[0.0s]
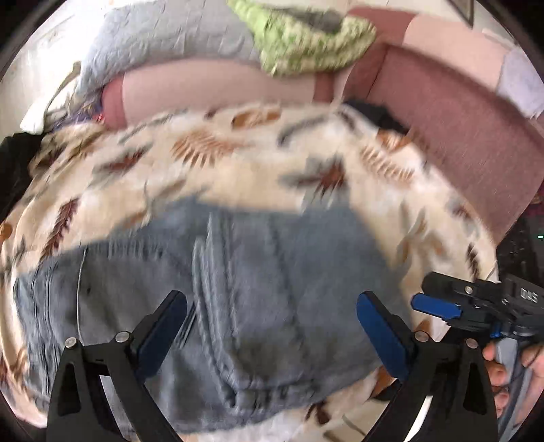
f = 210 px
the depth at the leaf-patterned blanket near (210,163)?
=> Looking through the camera, the leaf-patterned blanket near (210,163) is about 32.7 cm away.
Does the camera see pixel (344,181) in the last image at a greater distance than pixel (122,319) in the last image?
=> Yes.
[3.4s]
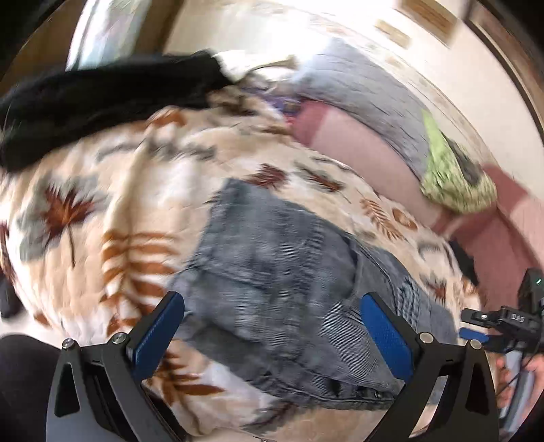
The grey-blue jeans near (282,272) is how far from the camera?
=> From the lens, the grey-blue jeans near (282,272) is about 16.9 cm away.
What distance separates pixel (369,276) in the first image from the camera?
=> In camera coordinates, pixel (369,276) in the first image has a depth of 19.9 cm.
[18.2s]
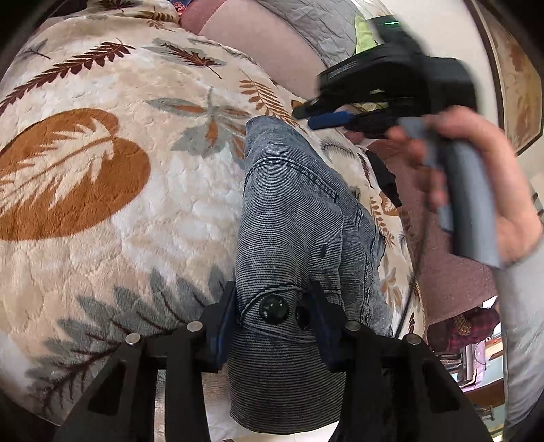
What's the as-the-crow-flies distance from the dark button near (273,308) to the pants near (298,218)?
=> The direct distance between the dark button near (273,308) and the pants near (298,218) works out to 6.3 cm.
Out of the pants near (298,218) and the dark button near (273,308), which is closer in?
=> In the depth comparison of the pants near (298,218) and the dark button near (273,308), the closer one is the dark button.
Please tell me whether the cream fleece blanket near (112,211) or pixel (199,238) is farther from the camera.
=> In this photo, of the cream fleece blanket near (112,211) and pixel (199,238), the more distant one is pixel (199,238).
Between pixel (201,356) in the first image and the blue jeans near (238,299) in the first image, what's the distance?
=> The estimated distance from the blue jeans near (238,299) in the first image to pixel (201,356) in the first image is 6.2 cm.
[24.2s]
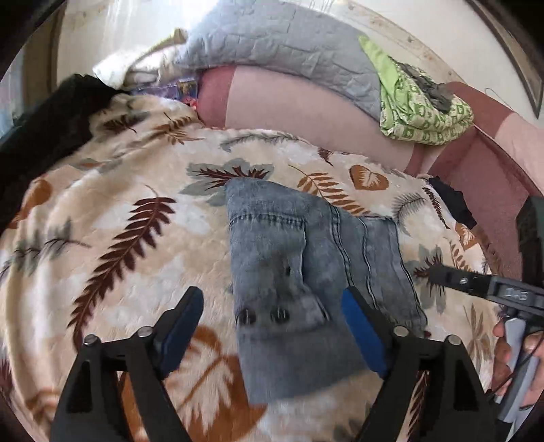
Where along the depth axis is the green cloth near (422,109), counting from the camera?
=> The distance between the lens and the green cloth near (422,109) is 38.3 cm.
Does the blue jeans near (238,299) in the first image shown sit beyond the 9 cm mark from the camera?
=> Yes.
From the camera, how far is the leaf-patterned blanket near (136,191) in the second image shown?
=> Seen from the camera, the leaf-patterned blanket near (136,191) in the second image shown lies at a depth of 19.5 cm.
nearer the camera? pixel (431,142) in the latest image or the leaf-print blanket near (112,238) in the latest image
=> Out of pixel (431,142) in the latest image and the leaf-print blanket near (112,238) in the latest image, closest to the camera is the leaf-print blanket near (112,238) in the latest image.
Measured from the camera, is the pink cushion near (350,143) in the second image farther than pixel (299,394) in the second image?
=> Yes.
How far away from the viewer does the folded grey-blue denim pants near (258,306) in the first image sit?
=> The camera sees the folded grey-blue denim pants near (258,306) in the first image at a depth of 17.3 cm.
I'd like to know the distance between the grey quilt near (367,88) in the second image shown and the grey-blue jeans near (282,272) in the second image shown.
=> From the grey quilt near (367,88) in the second image shown to the grey-blue jeans near (282,272) in the second image shown it is 74.4 cm.
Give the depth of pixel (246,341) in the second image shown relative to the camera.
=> In camera coordinates, pixel (246,341) in the second image shown has a depth of 12.9 cm.
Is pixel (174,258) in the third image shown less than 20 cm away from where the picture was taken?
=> Yes.
